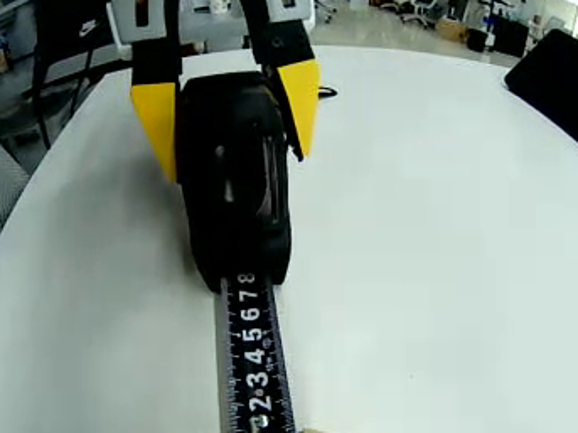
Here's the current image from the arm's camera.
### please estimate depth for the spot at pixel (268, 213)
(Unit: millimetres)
It's 142 millimetres away.

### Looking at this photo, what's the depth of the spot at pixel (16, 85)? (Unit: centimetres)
82.8 centimetres.

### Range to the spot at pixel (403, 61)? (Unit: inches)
The depth is 18.1 inches.

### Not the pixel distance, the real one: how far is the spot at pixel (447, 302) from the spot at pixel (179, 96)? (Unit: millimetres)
approx 160 millimetres

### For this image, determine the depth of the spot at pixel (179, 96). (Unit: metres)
The camera is 0.149 metres from the spot at pixel (179, 96).

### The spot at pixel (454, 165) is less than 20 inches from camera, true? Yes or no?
yes

